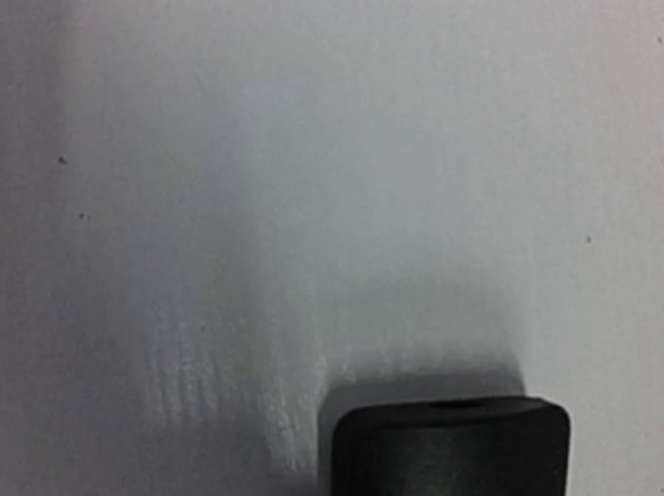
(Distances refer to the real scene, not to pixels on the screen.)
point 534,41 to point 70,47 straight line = 0.074m
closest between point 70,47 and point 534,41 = point 70,47
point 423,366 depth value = 0.104m
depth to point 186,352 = 0.091m
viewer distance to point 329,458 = 0.099m
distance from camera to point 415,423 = 0.093m
